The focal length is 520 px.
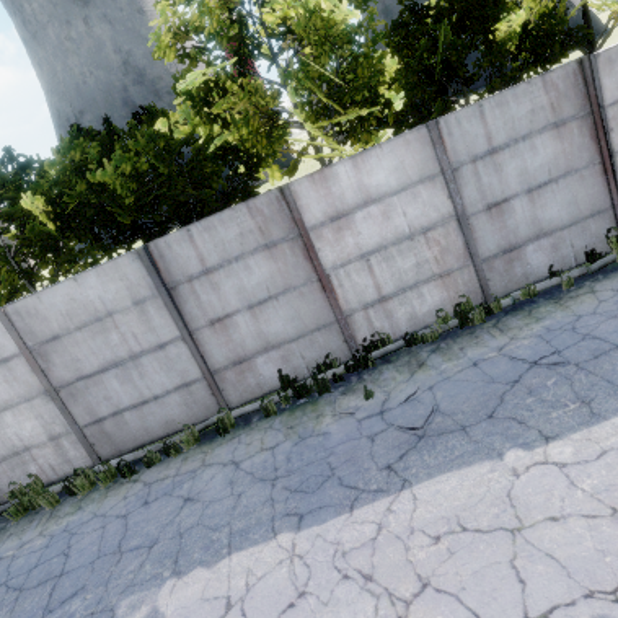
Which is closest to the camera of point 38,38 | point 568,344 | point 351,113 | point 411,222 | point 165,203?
point 568,344

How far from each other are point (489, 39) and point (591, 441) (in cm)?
1152

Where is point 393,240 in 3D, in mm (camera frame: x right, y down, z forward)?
(1642, -1322, 10028)

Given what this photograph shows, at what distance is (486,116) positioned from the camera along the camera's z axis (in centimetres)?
938

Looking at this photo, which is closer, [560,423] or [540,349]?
[560,423]

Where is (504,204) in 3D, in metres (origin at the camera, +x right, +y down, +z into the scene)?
(3.75, -2.00, 9.89)

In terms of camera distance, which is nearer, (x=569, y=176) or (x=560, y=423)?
(x=560, y=423)

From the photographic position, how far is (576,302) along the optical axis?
9137 mm

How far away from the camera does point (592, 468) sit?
5.75 m

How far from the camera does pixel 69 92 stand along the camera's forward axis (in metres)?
69.1

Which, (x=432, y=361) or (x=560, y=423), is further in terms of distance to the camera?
(x=432, y=361)

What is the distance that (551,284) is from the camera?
1002 cm

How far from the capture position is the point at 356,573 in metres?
5.79

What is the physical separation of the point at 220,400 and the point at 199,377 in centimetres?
64

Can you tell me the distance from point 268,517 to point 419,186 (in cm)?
635

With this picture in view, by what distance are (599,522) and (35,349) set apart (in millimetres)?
9655

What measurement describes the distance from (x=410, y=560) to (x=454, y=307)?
5.42m

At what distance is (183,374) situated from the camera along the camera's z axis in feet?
34.5

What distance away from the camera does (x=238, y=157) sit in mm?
11845

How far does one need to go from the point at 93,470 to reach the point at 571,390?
895cm

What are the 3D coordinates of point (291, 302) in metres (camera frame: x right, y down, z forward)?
(-0.35, -0.13, 10.28)

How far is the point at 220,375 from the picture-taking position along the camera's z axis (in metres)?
10.6

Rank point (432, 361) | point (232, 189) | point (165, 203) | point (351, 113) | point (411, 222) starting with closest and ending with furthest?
point (432, 361), point (411, 222), point (351, 113), point (165, 203), point (232, 189)
